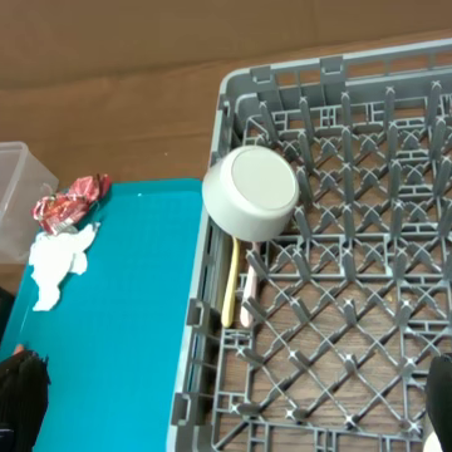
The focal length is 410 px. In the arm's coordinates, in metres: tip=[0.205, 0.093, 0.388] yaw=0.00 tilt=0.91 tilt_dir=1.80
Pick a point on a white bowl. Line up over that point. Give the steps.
White bowl: pixel (249, 181)
Going straight down, the gripper lands at: (336, 409)
Error right in the picture ≈ -0.068 m
Error up in the picture ≈ 0.230 m
Picture right, in the arm's axes = (cos(yaw), sin(yaw)) = (cos(0.00), sin(0.00)) = (1.000, 0.000)
Picture up, in the arm's axes = (-sin(yaw), cos(yaw)) = (0.000, 1.000)
Move = error right × picture right + error up × picture up = -0.068 × (1.000, 0.000) + 0.230 × (0.000, 1.000) = (-0.068, 0.230) m
Goal = tip + move = (0.205, 0.093) + (-0.068, 0.230) = (0.137, 0.323) m
Distance to move = √((-0.068)² + 0.230²) = 0.240 m
Lined up to begin with (within 0.02 m)? 0.240 ≥ 0.02, so no
